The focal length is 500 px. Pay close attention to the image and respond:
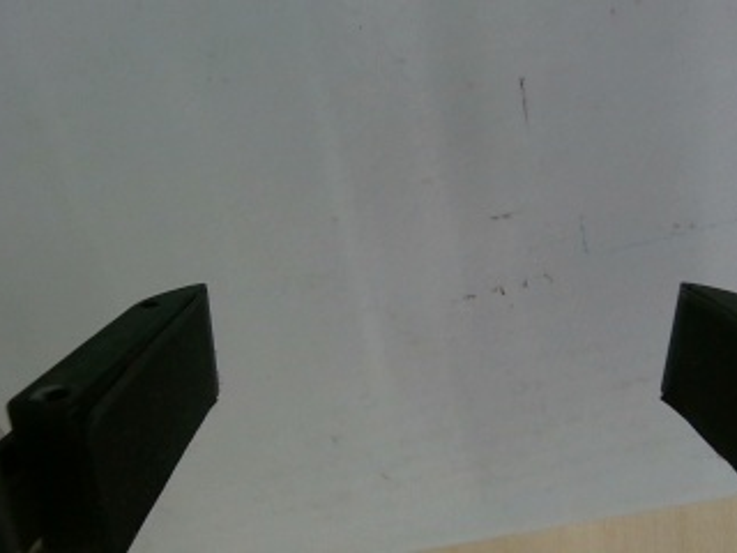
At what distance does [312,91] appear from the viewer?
0.167m

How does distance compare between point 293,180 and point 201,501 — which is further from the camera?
point 201,501

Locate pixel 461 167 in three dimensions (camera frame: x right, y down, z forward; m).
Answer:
(0.032, -0.038, 0.171)

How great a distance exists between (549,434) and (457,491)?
0.154 ft

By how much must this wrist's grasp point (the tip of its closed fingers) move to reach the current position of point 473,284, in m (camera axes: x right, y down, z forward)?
(0.024, -0.003, 0.072)

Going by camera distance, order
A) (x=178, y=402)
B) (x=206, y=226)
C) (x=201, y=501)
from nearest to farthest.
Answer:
(x=178, y=402) → (x=206, y=226) → (x=201, y=501)

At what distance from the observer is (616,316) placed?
0.604ft

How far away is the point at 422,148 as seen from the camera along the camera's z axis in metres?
0.170

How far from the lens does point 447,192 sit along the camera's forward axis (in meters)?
0.174

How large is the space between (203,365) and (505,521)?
0.575ft

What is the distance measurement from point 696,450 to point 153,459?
212mm

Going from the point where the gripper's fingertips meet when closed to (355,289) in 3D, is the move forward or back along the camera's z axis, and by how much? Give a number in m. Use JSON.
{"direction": "forward", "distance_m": 0.076}

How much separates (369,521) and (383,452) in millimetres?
37

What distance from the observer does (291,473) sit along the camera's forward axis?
0.215 metres

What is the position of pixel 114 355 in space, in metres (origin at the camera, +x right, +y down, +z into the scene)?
(-0.036, 0.011, 0.072)

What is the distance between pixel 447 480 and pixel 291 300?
102 millimetres

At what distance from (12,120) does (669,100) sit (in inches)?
8.76

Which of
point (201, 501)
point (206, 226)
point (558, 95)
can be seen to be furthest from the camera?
point (201, 501)

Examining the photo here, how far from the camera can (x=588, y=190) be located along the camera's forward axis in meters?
0.170

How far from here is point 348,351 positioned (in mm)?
195

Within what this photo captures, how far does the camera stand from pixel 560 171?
0.169 metres

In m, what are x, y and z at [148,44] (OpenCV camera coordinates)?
(-0.072, -0.076, 0.166)

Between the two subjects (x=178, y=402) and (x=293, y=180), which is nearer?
(x=178, y=402)

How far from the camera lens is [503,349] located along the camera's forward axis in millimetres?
191

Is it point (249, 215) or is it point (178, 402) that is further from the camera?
point (249, 215)

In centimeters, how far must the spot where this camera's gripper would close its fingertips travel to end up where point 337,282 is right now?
8.0

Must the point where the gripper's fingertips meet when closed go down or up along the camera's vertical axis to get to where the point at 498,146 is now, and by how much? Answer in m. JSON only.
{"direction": "up", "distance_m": 0.051}
